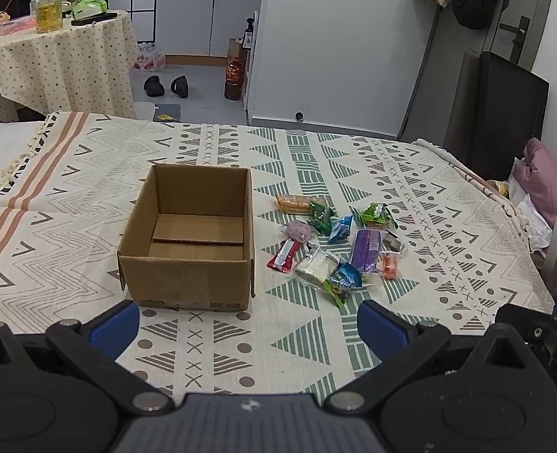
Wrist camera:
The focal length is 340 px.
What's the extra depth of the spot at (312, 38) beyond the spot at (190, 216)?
About 97.7 cm.
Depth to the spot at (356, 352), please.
About 40.9 cm.
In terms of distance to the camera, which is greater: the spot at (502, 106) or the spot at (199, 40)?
The spot at (199, 40).
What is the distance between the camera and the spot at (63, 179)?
About 57.8 cm.
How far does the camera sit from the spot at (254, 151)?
About 74.8 cm.
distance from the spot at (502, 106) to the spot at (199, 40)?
About 243.2 cm.
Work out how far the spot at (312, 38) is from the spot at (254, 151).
About 112.0 cm.
